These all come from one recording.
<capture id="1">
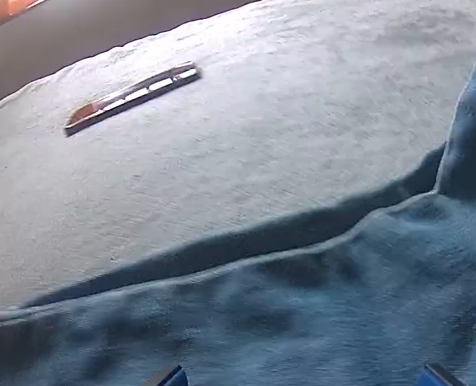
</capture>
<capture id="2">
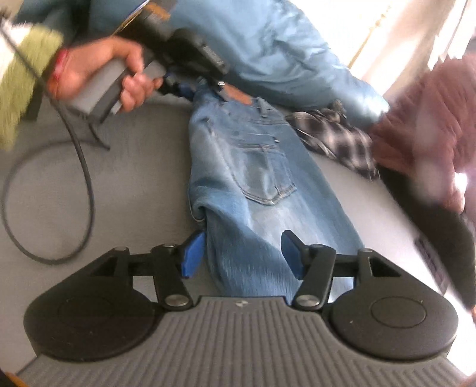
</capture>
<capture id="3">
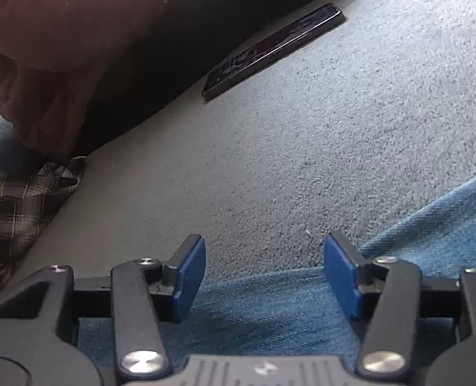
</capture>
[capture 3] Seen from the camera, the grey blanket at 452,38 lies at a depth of 21.9cm.
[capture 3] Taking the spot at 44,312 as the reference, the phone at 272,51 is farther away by 29.4cm.
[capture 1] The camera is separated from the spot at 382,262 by 17.3cm.
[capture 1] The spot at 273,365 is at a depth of 15.3cm.
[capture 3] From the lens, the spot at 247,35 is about 47.4cm away.
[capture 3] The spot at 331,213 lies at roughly 18.3cm from the camera.
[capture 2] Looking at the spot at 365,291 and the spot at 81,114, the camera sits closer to the spot at 365,291.
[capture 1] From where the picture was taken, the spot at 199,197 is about 31.9cm away.
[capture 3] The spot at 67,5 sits 42.3cm from the camera.
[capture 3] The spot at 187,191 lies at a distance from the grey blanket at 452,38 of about 20.2cm.
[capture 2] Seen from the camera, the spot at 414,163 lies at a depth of 43.8cm.
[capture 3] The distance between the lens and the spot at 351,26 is 32.6cm.
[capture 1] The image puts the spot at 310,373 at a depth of 14.8cm.
